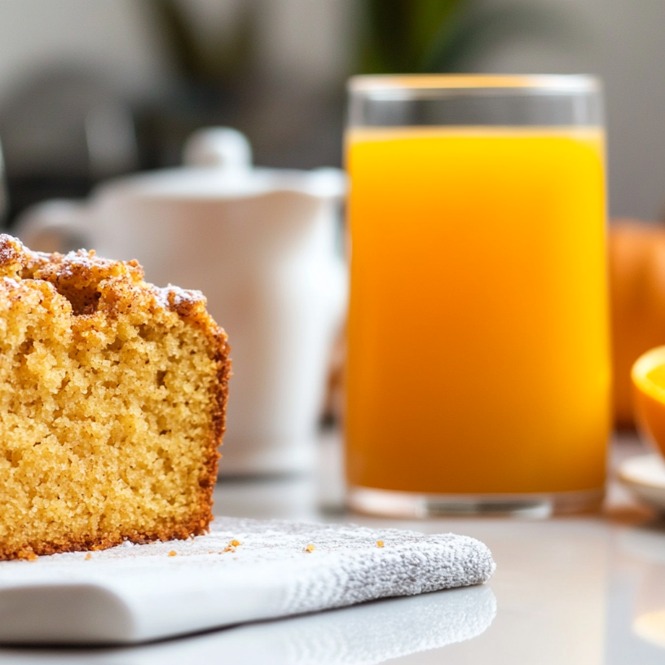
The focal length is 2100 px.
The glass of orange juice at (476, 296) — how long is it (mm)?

148 mm

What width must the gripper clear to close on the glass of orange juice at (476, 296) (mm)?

85 mm

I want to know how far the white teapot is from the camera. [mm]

783 mm

